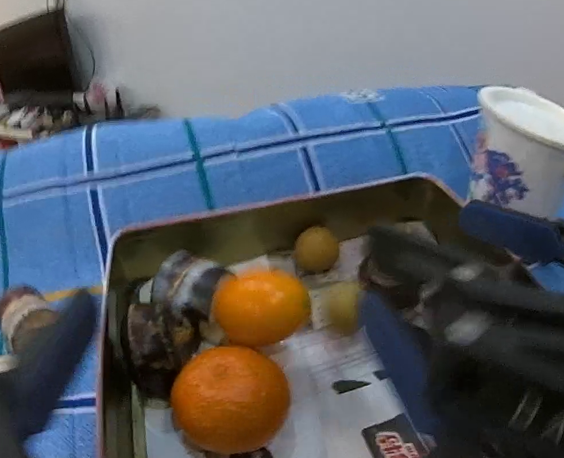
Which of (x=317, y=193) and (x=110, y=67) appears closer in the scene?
(x=317, y=193)

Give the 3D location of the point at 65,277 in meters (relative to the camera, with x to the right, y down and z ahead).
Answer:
(-0.140, 0.035, 0.199)

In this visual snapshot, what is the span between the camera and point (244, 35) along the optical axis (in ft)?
3.611

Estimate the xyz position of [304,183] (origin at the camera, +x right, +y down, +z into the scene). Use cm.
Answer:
(1.6, -3.2, 24.7)

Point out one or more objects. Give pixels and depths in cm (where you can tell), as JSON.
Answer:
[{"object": "metal tin", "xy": [266, 203]}, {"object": "brown cylinder", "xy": [23, 309], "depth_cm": 14.3}]

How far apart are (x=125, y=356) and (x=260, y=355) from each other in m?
0.057

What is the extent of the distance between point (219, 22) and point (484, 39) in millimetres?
919

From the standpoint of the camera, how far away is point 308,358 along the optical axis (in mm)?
169

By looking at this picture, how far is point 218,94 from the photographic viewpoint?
1.285 metres

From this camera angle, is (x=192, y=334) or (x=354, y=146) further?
(x=354, y=146)

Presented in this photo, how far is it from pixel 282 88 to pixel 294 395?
3.889 feet

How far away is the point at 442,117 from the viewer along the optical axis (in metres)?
0.289

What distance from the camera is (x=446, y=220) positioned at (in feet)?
0.686

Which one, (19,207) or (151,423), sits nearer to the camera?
(151,423)

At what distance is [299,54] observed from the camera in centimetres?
108.9

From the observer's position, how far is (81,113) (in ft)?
4.186

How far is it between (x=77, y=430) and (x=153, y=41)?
1443 mm

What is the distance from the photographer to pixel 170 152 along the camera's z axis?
0.233 meters
